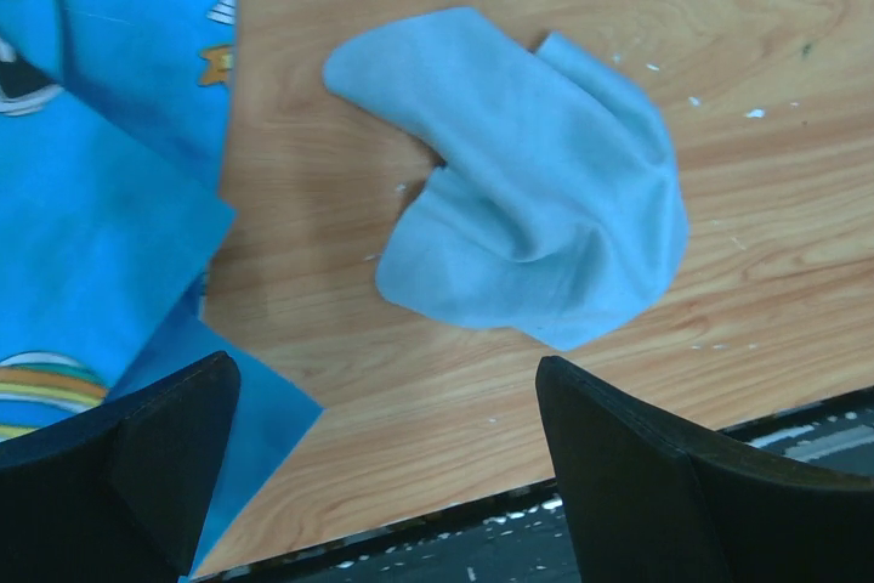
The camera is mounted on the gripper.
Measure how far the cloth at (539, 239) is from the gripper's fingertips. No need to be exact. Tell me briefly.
7 centimeters away.
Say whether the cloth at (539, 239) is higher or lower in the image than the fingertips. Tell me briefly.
In the image, the cloth at (539, 239) appears higher than the fingertips.
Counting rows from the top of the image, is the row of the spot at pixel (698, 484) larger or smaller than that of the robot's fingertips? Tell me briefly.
The row number is larger for the spot at pixel (698, 484).
